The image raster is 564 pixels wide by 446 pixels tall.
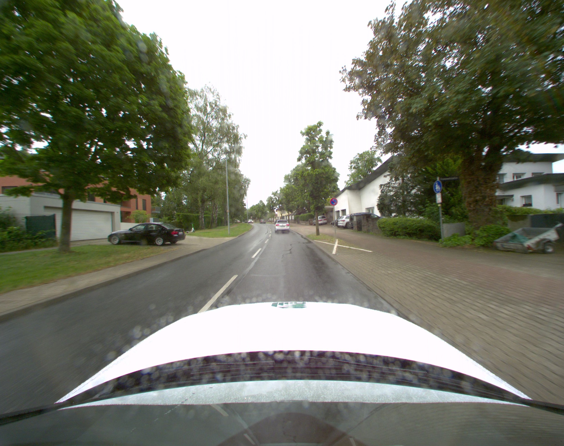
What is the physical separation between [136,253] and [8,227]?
31.1 feet

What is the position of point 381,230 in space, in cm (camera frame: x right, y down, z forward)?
(762, 73, 1689)

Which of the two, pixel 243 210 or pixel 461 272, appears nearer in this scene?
pixel 461 272

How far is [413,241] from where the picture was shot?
449 inches

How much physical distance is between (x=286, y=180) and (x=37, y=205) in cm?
6550

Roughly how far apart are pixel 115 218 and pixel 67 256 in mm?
13287

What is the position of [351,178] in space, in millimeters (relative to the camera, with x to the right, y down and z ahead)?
(17946, -11546, 57299)

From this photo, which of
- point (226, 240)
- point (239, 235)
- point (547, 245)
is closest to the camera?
point (547, 245)

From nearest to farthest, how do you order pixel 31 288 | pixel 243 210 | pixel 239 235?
pixel 31 288
pixel 239 235
pixel 243 210

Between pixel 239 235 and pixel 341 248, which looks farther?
pixel 239 235

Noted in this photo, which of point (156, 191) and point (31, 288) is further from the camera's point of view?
point (156, 191)

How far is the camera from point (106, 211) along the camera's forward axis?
61.6 ft

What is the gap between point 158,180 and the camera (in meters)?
11.4

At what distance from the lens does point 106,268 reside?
6.83 metres

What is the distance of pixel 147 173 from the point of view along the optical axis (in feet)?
38.5

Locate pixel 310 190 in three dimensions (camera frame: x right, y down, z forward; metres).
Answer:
(2.16, -2.77, 18.60)

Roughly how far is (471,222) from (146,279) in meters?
13.1

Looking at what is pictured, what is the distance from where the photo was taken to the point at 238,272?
6.30 metres

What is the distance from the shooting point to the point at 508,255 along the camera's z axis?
6862mm

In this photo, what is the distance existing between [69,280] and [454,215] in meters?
20.1

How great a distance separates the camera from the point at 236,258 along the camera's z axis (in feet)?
28.2

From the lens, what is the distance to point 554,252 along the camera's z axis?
7.15 m

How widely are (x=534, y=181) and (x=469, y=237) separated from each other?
2075 cm
